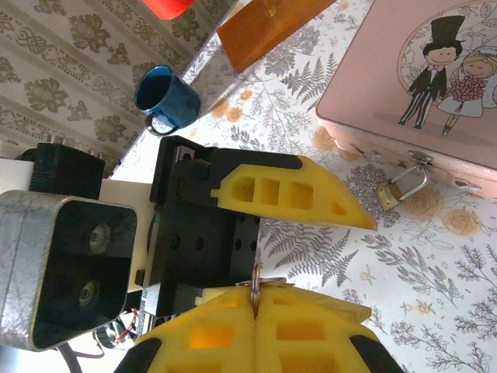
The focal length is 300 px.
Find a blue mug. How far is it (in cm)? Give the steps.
Pixel: (169, 104)
Opposite edges: (140, 80), (187, 126)
Apparent size = √((187 - 140)² + (126 - 80)²) = 66 px
Actual size ≈ 11.4 cm
Distance from the camera = focal length · actual size / apparent size = 300 · 11.4 / 66 = 51.8 cm
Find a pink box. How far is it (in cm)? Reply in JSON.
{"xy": [413, 85], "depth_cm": 29.7}
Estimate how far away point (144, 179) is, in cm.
59.3
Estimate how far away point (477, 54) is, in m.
0.276
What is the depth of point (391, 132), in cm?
29.4
